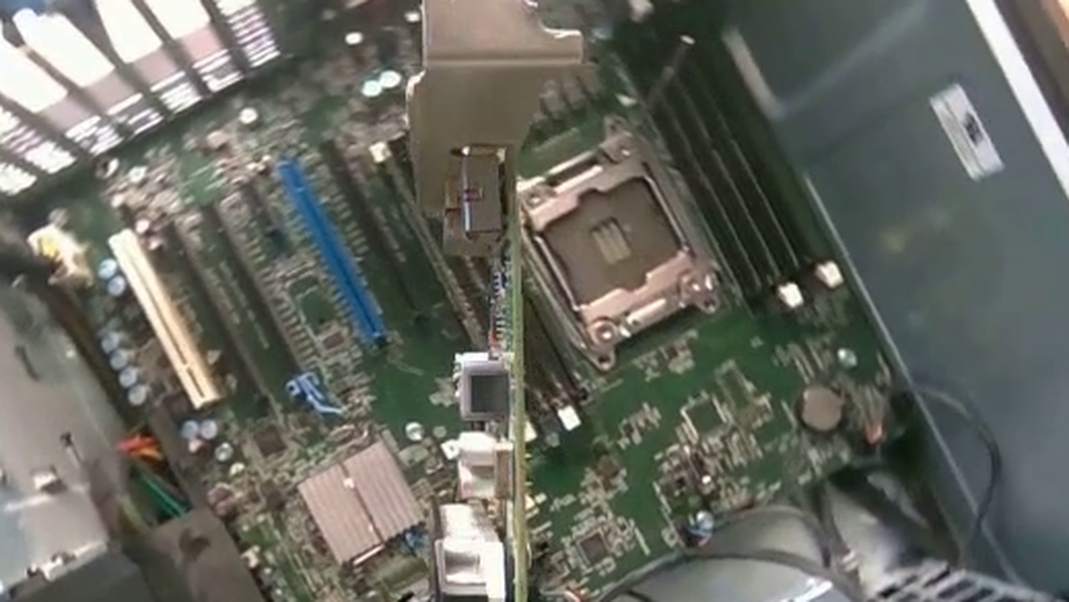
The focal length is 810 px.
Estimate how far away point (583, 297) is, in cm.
37.2
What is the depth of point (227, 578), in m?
0.323
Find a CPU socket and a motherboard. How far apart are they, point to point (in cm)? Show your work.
CPU socket: at (625, 258), depth ≈ 37.3 cm
Motherboard: at (281, 306), depth ≈ 37.4 cm
Offset in the image plane ≈ 16.0 cm
Depth offset = 37.4 − 37.3 = 0.1 cm
Distance = √(offset in the image plane² + depth offset²) = √(16.0² + 0.1²) = 16.0 cm
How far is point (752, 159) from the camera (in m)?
0.375
